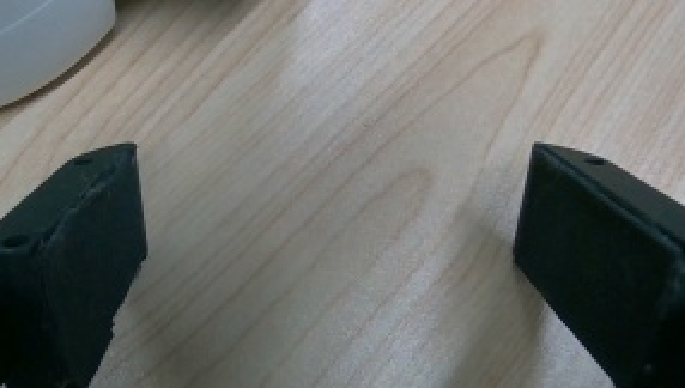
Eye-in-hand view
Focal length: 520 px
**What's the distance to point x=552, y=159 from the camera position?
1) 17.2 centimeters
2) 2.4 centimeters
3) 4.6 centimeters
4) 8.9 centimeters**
4

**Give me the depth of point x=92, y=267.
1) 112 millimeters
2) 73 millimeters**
2

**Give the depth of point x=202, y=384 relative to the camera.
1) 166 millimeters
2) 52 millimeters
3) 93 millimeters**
3

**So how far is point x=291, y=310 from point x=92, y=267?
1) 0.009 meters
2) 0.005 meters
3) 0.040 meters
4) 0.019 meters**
3

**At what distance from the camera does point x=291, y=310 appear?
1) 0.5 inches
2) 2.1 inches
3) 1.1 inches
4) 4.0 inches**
4

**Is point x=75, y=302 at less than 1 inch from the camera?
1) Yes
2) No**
2

